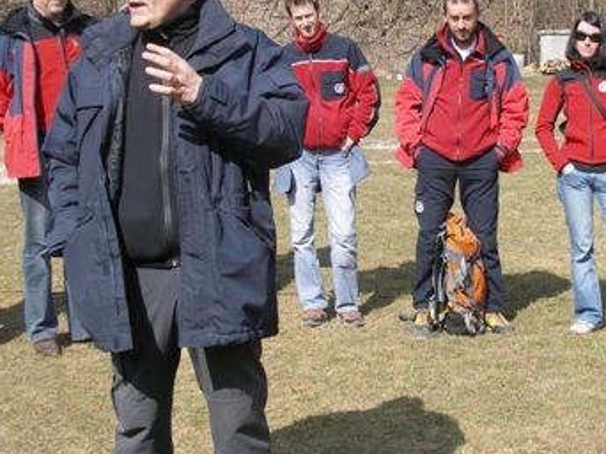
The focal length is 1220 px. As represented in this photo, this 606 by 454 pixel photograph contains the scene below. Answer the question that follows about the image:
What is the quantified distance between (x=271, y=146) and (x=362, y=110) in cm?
396

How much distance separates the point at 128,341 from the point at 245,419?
0.45m

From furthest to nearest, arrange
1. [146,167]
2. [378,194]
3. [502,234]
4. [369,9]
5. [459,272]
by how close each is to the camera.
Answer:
[369,9] → [378,194] → [502,234] → [459,272] → [146,167]

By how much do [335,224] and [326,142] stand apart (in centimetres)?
52

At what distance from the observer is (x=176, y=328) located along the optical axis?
154 inches

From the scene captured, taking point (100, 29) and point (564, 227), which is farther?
point (564, 227)

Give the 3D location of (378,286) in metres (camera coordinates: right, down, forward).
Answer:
(0.55, 0.43, 8.91)

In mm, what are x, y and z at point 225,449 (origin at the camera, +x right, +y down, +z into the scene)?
(-243, 704, 3901)

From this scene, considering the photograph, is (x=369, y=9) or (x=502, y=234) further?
(x=369, y=9)

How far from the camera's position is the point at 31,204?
702 centimetres

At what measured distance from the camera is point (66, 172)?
3.93 metres

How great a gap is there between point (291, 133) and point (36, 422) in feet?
8.73

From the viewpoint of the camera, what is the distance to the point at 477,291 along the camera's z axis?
724 centimetres

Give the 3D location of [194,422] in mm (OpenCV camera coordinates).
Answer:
(-504, 908, 5725)

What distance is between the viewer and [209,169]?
12.2 feet

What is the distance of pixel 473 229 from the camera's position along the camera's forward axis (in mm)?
7397

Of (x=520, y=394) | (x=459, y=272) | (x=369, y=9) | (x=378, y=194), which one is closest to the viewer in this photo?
(x=520, y=394)

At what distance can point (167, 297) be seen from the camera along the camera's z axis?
3870 mm

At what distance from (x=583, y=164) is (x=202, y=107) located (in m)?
4.01

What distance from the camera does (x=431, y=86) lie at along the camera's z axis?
23.9 feet

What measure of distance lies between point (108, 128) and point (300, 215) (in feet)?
13.0

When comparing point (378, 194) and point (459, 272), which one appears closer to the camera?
point (459, 272)

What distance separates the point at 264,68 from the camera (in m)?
3.85
